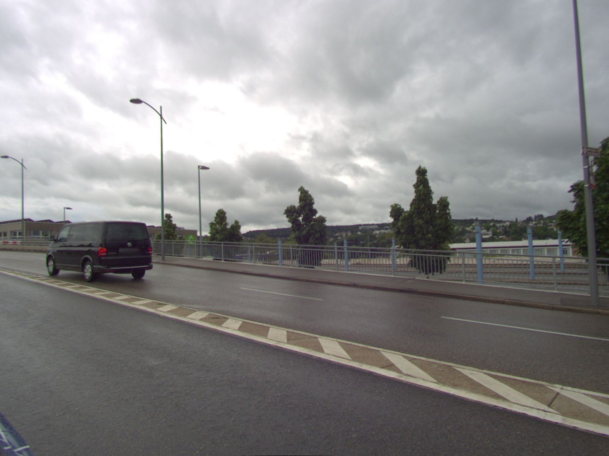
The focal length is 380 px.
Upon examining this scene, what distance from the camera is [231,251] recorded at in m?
22.0

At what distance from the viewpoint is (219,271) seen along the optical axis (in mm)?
16646

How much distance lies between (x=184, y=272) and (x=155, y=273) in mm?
4462

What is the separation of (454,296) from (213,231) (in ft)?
47.6

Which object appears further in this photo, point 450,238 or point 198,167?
point 198,167

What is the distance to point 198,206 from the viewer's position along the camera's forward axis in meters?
24.2

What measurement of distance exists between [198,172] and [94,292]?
16044 millimetres

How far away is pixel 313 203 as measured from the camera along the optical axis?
17885 mm

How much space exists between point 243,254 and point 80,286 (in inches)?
356

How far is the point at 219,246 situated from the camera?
21.3m

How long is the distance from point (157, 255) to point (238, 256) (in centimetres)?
779

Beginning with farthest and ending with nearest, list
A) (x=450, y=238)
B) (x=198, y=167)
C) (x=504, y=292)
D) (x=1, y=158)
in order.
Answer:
(x=1, y=158) > (x=198, y=167) > (x=450, y=238) > (x=504, y=292)

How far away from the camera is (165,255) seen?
39.6 ft

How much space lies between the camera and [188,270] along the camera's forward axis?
17173 mm

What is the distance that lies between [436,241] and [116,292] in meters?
10.8

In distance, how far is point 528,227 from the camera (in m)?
32.4

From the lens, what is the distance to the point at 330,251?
51.5ft

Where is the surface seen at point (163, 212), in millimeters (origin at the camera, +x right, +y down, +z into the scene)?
(-7921, -820, 21060)

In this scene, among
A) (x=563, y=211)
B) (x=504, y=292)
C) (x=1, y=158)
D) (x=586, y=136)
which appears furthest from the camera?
(x=1, y=158)

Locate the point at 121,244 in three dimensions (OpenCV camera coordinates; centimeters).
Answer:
(-536, 46, 1092)

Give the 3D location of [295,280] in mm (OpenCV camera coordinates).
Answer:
(-339, 1888, 13978)

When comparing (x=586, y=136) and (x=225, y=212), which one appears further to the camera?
(x=225, y=212)

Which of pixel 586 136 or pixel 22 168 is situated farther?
pixel 22 168
